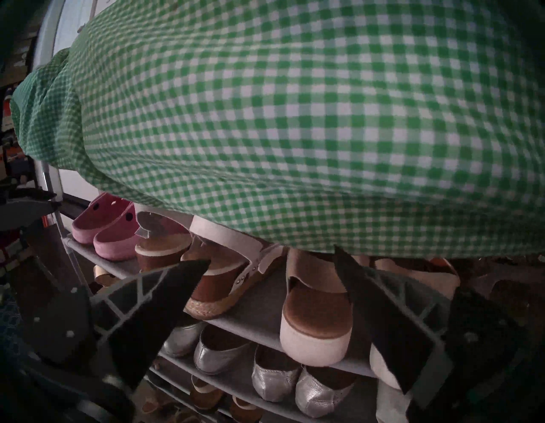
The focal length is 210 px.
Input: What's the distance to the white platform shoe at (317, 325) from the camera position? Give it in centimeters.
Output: 15.7 centimeters
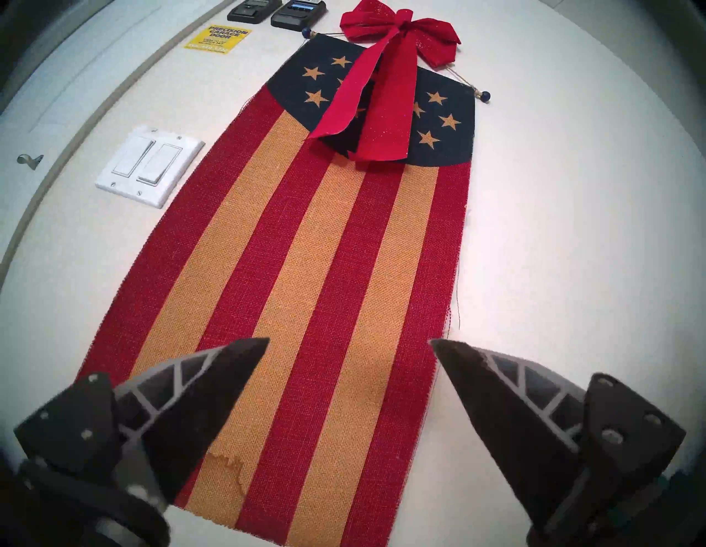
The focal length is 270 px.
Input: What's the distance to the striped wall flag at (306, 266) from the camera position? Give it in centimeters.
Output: 29.7 centimeters
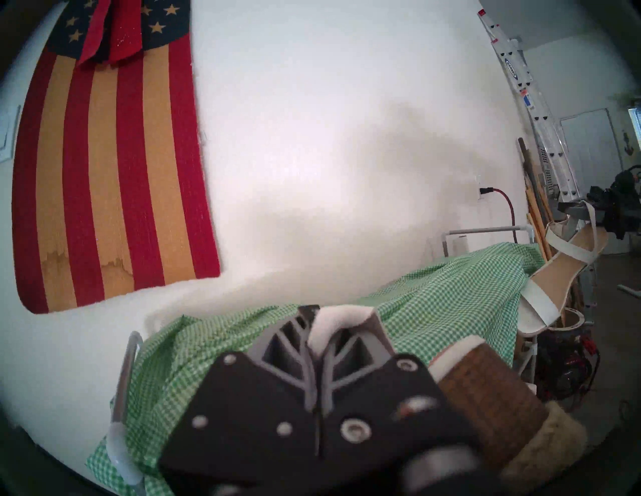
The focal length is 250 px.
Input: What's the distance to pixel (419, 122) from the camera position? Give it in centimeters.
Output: 82.6 centimeters
